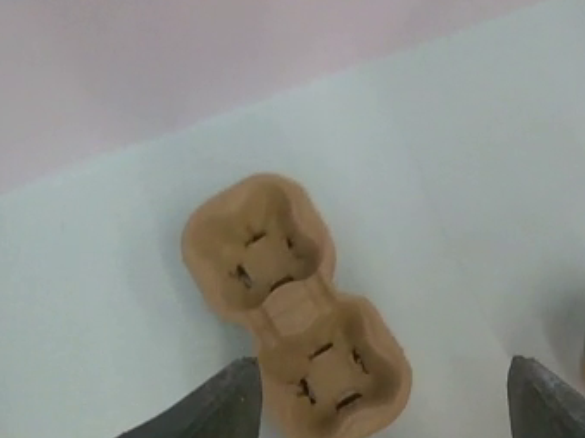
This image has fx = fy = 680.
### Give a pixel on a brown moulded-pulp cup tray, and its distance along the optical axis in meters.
(299, 312), 0.496 m

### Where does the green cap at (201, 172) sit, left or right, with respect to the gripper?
Not found.

